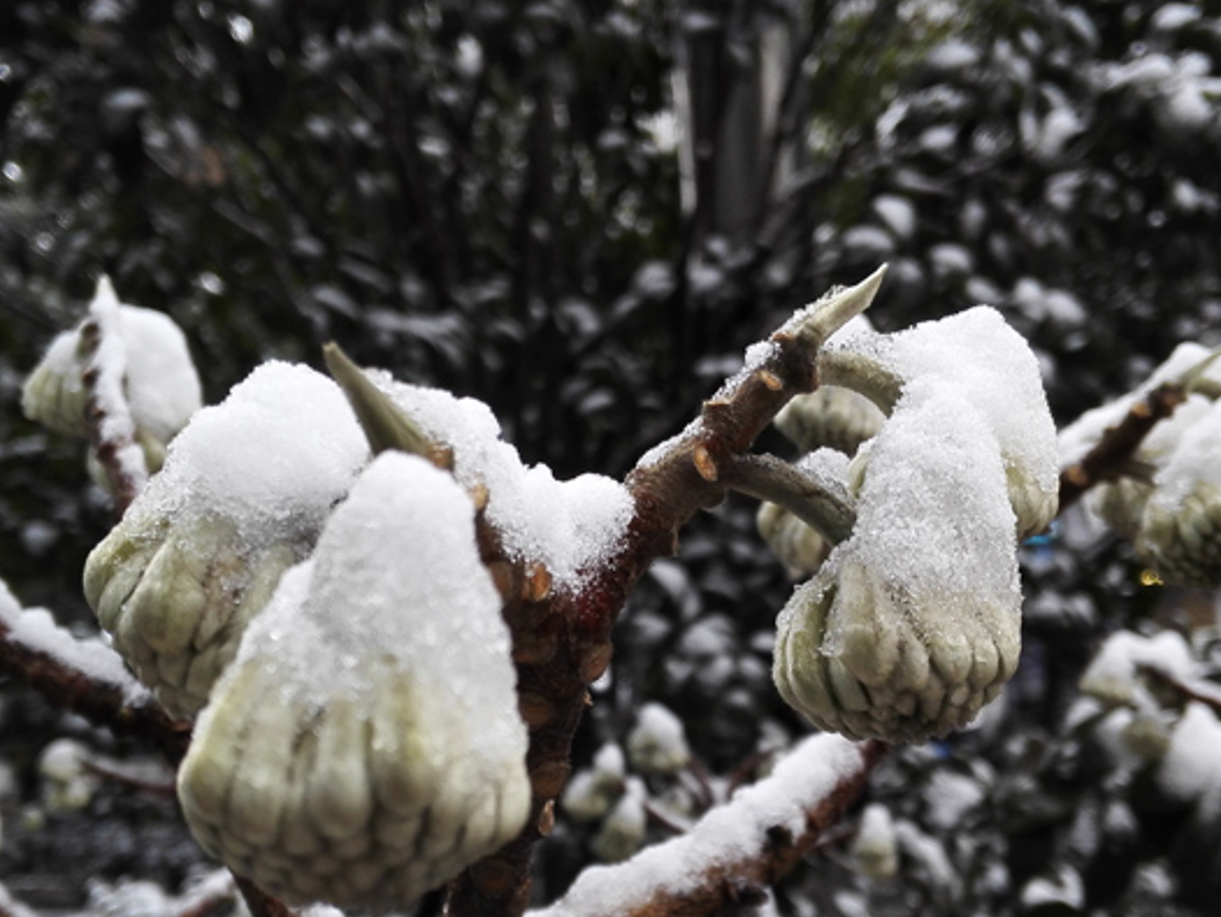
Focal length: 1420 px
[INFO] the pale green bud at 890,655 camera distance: 6 in
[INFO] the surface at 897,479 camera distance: 6 in
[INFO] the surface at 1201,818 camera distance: 12 in
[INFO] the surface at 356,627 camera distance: 5 in
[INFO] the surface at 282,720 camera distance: 5 in
